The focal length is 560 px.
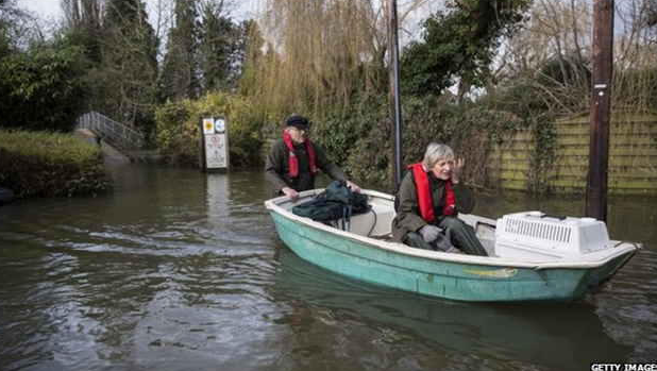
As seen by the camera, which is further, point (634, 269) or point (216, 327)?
point (634, 269)

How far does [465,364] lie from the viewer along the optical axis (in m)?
3.93

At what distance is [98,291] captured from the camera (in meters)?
5.55

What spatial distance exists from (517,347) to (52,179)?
9746mm

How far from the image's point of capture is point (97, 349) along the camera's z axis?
4.19 meters

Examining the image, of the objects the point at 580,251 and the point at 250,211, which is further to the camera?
the point at 250,211

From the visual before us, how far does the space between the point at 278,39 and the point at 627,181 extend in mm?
8503

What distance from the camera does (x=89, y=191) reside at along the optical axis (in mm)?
11678

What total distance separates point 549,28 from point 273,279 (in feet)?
32.5

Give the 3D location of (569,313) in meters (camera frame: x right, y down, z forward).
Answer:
(2.08, 1.10, 4.82)

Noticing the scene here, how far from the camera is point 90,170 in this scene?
11553 millimetres

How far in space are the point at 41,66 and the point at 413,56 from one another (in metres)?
9.92

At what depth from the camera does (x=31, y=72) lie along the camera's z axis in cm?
1458

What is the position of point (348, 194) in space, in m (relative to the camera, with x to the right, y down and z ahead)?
(0.23, 0.10, 6.62)

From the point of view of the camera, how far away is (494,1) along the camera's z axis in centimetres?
1472

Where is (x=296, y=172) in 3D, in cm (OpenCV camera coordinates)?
(-42, -17, 729)

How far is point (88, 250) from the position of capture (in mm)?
7239

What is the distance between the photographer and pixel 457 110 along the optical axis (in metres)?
13.3

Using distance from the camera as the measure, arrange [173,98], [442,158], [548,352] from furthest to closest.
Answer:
[173,98]
[442,158]
[548,352]

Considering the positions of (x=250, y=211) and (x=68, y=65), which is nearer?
(x=250, y=211)

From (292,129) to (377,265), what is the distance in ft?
7.97

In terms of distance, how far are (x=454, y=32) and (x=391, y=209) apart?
926 centimetres

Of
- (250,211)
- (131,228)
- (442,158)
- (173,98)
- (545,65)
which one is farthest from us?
(173,98)
